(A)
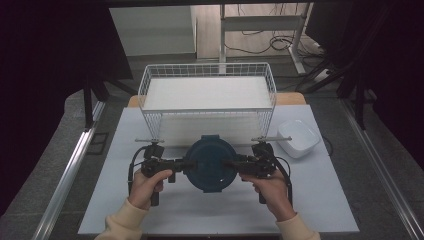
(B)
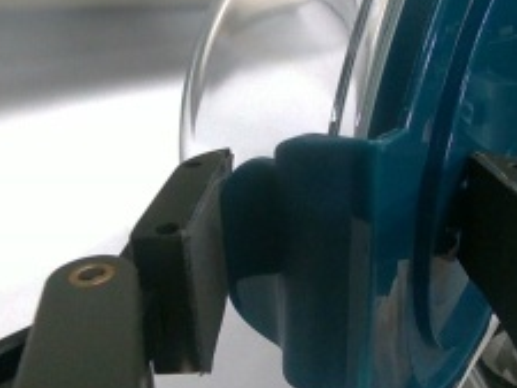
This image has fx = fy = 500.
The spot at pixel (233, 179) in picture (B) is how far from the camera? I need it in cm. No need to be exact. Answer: Roughly 10 centimetres.
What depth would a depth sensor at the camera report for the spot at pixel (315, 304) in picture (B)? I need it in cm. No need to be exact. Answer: Roughly 9 centimetres.
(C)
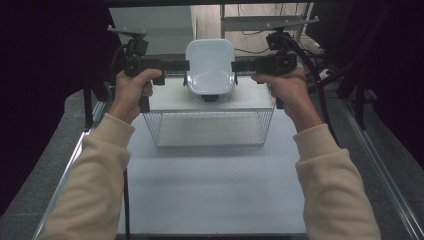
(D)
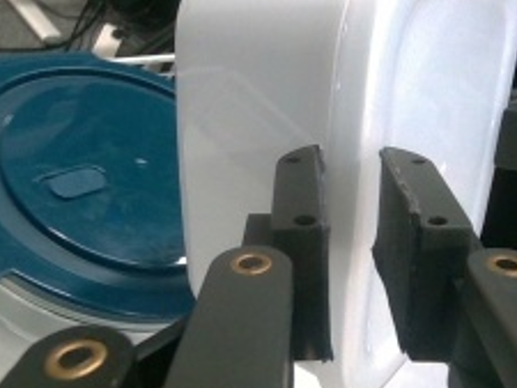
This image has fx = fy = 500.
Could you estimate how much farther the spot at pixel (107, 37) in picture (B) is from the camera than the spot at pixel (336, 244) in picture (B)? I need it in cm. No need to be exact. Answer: Roughly 17 centimetres.
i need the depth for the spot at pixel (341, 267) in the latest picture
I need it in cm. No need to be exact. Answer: Roughly 14 centimetres.
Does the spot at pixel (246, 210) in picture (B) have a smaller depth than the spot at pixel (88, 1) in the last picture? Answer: Yes.
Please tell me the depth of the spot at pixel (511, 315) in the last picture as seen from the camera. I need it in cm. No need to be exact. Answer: Roughly 6 centimetres.
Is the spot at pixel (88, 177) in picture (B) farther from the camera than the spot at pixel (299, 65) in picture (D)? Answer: Yes.
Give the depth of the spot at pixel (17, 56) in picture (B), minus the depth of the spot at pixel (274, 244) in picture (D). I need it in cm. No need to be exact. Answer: 15 centimetres.
